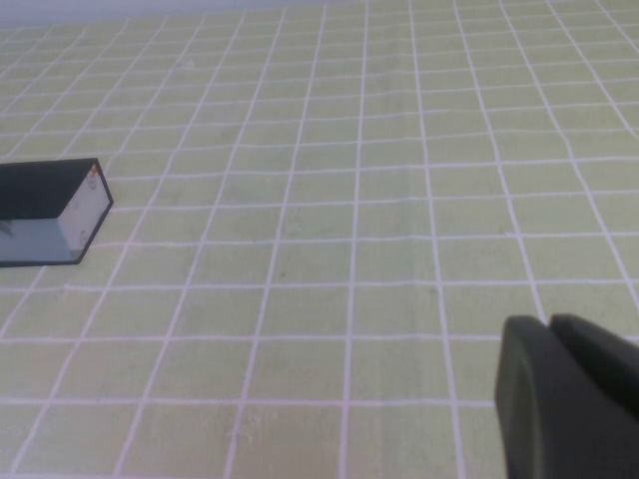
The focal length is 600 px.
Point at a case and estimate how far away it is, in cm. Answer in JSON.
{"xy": [50, 212], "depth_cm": 36.6}
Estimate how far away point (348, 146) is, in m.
0.470
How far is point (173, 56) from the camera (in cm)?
64.7
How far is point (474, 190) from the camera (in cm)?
41.0
